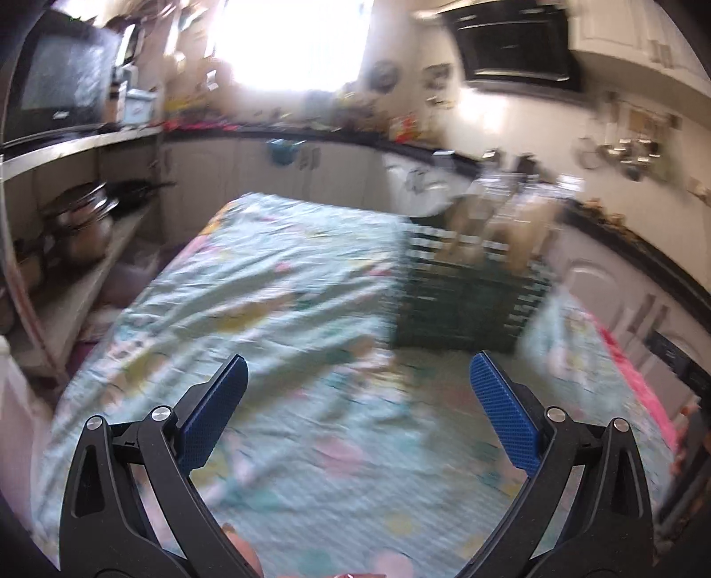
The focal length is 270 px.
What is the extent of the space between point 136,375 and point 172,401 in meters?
0.051

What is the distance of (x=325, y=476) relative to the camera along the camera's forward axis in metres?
0.157

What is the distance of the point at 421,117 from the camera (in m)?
1.865

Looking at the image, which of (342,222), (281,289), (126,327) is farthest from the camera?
(342,222)

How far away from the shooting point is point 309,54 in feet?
4.949

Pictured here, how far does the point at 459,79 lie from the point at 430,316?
6.705 ft

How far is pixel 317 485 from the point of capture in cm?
14.9

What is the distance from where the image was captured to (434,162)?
1148 millimetres

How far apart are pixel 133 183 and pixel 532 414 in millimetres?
1521

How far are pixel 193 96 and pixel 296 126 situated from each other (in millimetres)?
734

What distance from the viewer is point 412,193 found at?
134.3 cm

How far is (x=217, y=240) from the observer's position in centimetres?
43.1

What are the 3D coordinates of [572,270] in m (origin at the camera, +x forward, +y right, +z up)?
(0.656, 0.676, 0.041)

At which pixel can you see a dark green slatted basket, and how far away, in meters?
(462,293), 0.252 meters

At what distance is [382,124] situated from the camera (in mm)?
1910

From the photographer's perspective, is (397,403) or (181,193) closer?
(397,403)

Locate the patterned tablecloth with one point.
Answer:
(284, 284)

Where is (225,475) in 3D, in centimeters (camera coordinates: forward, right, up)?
(13.9, -8.9, -13.3)

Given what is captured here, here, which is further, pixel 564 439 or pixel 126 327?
pixel 126 327

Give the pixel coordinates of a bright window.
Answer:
[289, 40]
